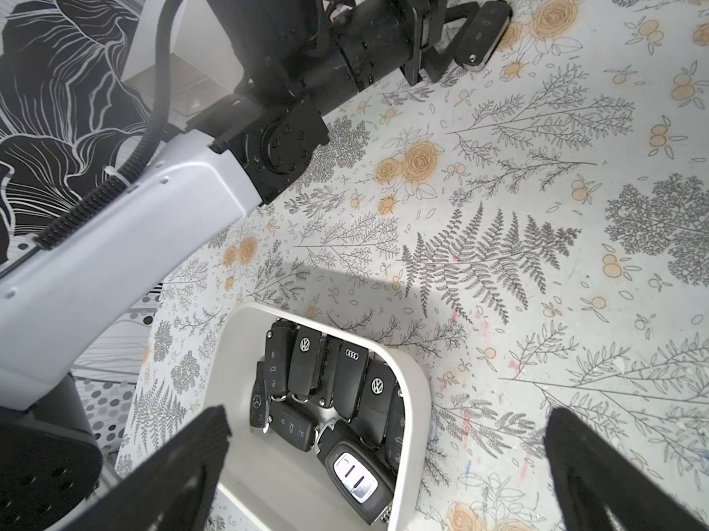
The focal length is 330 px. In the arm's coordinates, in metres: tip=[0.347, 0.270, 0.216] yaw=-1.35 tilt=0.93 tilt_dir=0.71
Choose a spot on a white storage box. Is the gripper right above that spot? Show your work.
White storage box: at (412, 376)
Going straight down, the gripper lands at: (523, 384)
Gap right in the image ≈ -0.074 m
Gap up in the image ≈ 0.005 m
Image right, in the arm's axes = (cos(yaw), sin(yaw)) = (cos(-1.35), sin(-1.35)) = (0.219, -0.976)
Image up, in the arm's axes = (-sin(yaw), cos(yaw)) = (0.976, 0.219)
Move = gap right × image right + gap up × image up = -0.074 × (0.219, -0.976) + 0.005 × (0.976, 0.219) = (-0.011, 0.073) m
Goal = tip + move = (0.347, 0.270) + (-0.011, 0.073) = (0.336, 0.343) m
Length of the move = √((-0.011)² + 0.073²) = 0.074 m
Lined up (within 0.02 m)? 0.074 ≥ 0.02, so no
